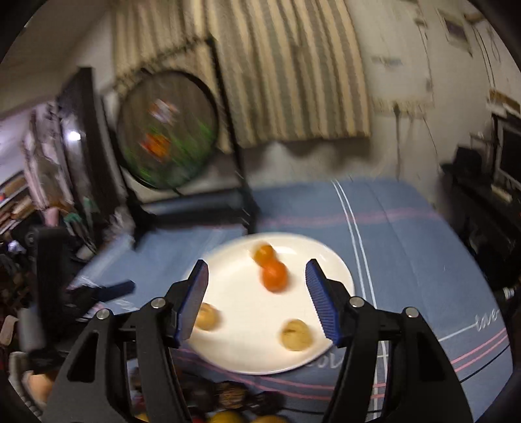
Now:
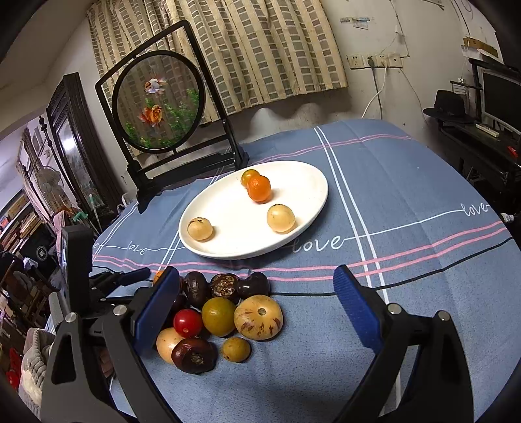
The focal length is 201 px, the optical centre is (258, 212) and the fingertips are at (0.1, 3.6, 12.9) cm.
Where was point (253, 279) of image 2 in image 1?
[263, 399]
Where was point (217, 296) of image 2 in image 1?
[225, 408]
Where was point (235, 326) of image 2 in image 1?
out of view
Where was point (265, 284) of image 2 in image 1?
[275, 402]
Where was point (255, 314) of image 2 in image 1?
out of view
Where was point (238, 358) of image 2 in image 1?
out of view
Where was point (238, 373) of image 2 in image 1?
out of view
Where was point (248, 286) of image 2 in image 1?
[257, 405]
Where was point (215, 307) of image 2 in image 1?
[223, 420]
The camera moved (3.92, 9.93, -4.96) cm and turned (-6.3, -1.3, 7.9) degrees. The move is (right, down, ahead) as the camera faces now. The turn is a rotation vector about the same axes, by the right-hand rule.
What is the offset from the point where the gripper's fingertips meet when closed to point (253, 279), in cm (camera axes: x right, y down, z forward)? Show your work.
Match in image 1: (263, 399)
Lens distortion: too large to triangulate
Depth ≈ 20.0 cm
Right of the camera ≈ -0.4 cm
Down from the camera ≈ 7.0 cm
From the fingertips = (right, down, depth) − fingertips = (-0.4, 7.0, 20.0) − (0.1, 3.6, 12.9) = (-0.5, 3.4, 7.1) cm
If I closed now, would that point be between the fingertips? no
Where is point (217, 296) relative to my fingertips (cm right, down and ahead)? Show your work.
Match in image 1: (225, 408)
Lens distortion: too large to triangulate
Depth ≈ 19.1 cm
Right of the camera ≈ -4.2 cm
Down from the camera ≈ 8.7 cm
From the fingertips = (right, down, depth) − fingertips = (-4.2, 8.7, 19.1) − (0.1, 3.6, 12.9) = (-4.3, 5.1, 6.2) cm
If I closed now, would that point be between the fingertips? no
